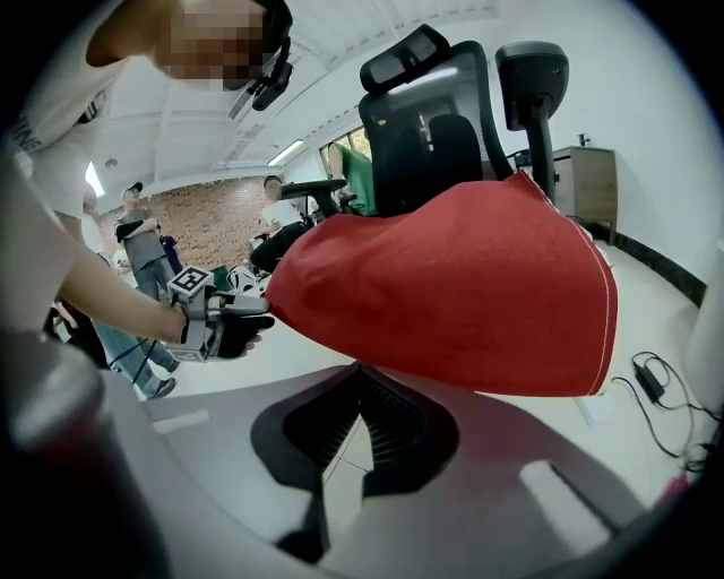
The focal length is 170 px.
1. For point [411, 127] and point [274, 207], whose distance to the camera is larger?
Point [274, 207] lies farther out.
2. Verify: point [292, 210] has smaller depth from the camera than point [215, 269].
Yes
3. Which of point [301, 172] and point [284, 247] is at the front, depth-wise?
Point [284, 247] is closer.
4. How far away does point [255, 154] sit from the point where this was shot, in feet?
9.7 ft.
